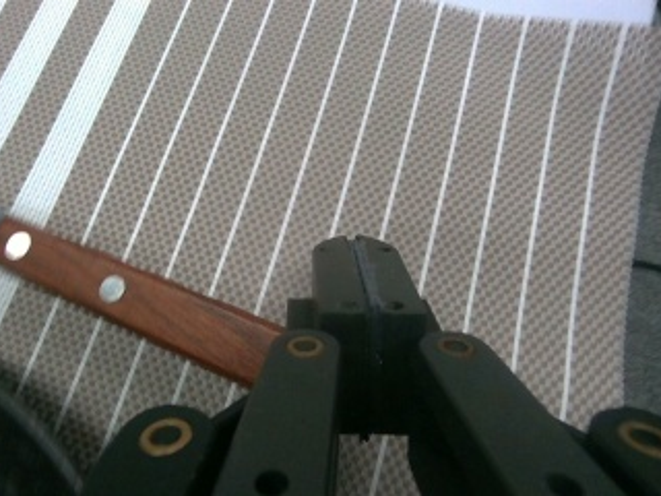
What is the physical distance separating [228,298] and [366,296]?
0.155ft

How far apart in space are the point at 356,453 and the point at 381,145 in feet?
0.260

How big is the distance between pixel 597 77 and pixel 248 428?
0.451 feet

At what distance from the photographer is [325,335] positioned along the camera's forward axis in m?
0.071

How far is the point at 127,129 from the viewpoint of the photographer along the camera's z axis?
0.125 m

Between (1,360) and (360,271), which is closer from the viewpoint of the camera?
(360,271)

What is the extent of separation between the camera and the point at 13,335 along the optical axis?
0.358ft

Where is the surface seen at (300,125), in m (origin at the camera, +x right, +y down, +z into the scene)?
(-0.009, -0.035, 0.127)

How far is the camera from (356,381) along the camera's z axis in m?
0.076

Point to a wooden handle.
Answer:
[129, 296]

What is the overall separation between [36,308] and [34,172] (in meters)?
0.039

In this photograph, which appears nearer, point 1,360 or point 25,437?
point 25,437

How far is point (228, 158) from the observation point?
12.4 centimetres

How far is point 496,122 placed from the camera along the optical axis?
12.8 cm

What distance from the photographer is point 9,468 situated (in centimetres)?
8.3

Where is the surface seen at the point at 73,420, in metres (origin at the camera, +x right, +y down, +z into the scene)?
(-0.062, 0.041, 0.104)

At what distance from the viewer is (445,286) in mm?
116

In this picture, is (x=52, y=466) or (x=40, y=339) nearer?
(x=52, y=466)
